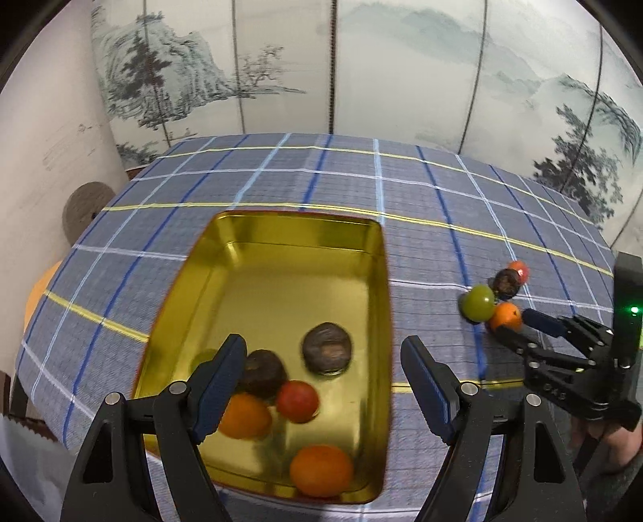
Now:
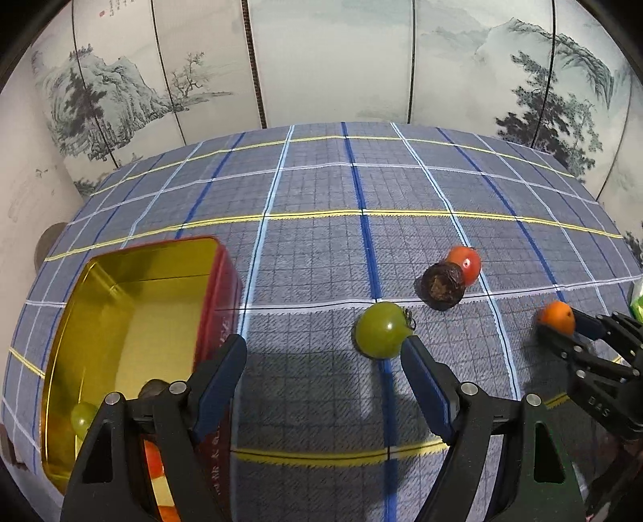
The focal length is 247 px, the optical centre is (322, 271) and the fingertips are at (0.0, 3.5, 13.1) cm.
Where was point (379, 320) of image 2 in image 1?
[480, 296]
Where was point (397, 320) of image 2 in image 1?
[491, 297]
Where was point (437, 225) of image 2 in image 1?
[497, 245]
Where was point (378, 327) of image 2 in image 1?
[480, 300]
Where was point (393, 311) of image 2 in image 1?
[488, 292]
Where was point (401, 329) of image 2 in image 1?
[492, 303]
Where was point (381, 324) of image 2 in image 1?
[482, 299]
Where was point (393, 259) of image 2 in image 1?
[474, 262]
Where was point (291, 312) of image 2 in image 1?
[415, 287]
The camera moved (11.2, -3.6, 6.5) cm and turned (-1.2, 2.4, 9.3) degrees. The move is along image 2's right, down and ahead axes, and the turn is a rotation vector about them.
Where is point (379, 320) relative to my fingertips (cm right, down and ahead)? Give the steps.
Match in image 1: (480, 296)
Lens distortion: too large to triangulate
Estimated depth ≈ 14.0 cm
Right of the camera = (x - centre x) × depth / focal length = (379 - 322) × 14.0 / 247 = 3.2 cm
Down from the camera = (y - centre y) × depth / focal length = (320 - 271) × 14.0 / 247 = 2.8 cm
From the fingertips = (right, down, depth) - fingertips = (3.2, 2.8, 14.0) - (0.0, 3.5, 13.1) = (3.2, -0.7, 0.9) cm
Is that point where the fingertips would close? maybe
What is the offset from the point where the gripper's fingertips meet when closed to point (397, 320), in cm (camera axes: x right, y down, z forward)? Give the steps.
Match in image 1: (491, 297)
Lens distortion: too large to triangulate
Estimated depth ≈ 13.9 cm
Right of the camera ≈ 4.4 cm
Down from the camera ≈ 2.9 cm
From the fingertips = (right, down, depth) - fingertips = (4.4, 2.9, 13.9) - (0.0, 3.5, 13.1) = (4.4, -0.6, 0.8) cm
Is that point where the fingertips would close? maybe
